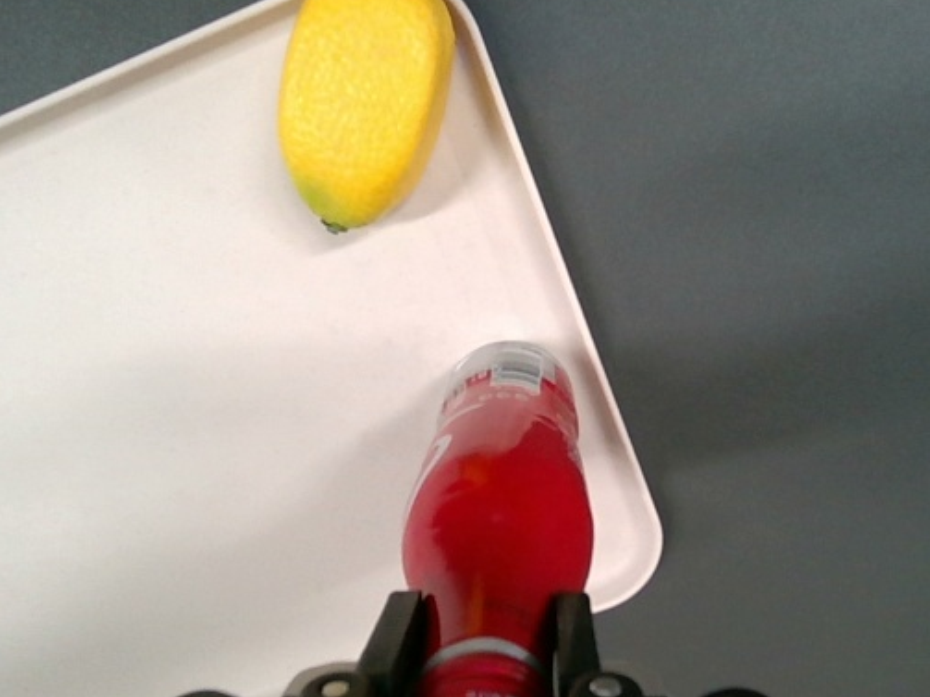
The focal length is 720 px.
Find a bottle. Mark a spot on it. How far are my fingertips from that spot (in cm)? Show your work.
Where the fingertips would meet: pixel (479, 632), depth ≈ 15.5 cm
Bottle: pixel (498, 520), depth ≈ 16.5 cm
Forward = object depth − fingertip depth = 16.5 − 15.5 = 1.0 cm
Right of the fingertips ≈ 0.4 cm
Down from the fingertips ≈ -2.3 cm
Straight-line distance = √(forward² + right² + down²) = √(1.0² + 0.4² + (-2.3)²) = 2.5 cm
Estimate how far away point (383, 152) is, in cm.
22.0
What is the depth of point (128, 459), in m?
0.29
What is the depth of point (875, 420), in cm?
29.6
